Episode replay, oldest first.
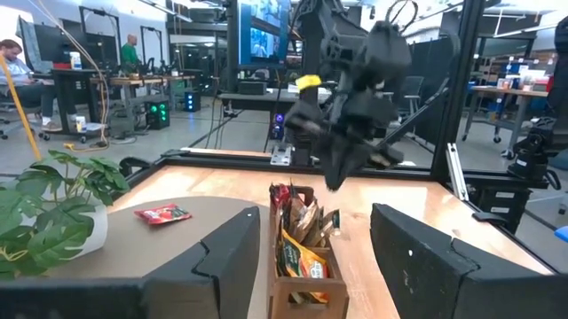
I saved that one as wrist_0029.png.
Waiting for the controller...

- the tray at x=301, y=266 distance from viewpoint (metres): 0.30
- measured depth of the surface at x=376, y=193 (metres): 0.65
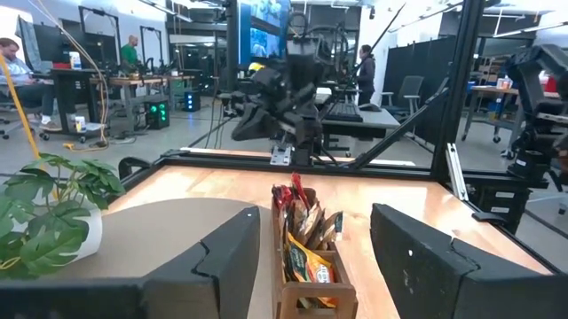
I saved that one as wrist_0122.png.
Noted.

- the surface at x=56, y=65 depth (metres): 3.61
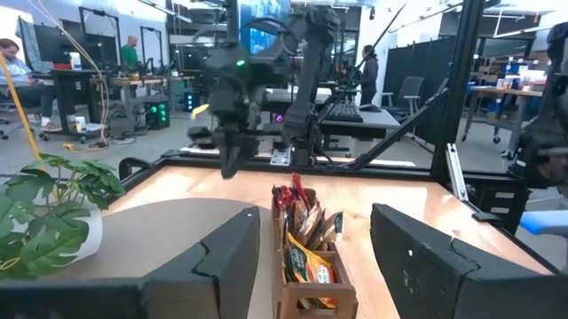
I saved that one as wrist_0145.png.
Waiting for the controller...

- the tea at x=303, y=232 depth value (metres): 0.33
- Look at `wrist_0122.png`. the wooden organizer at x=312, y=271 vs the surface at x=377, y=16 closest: wooden organizer at x=312, y=271
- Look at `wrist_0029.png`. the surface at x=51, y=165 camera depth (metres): 0.37
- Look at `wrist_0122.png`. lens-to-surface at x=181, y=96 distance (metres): 4.77
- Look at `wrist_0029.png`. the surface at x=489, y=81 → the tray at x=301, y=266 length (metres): 5.10
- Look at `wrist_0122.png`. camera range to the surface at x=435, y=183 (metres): 0.73
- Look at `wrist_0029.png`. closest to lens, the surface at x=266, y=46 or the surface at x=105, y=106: surface at x=266, y=46
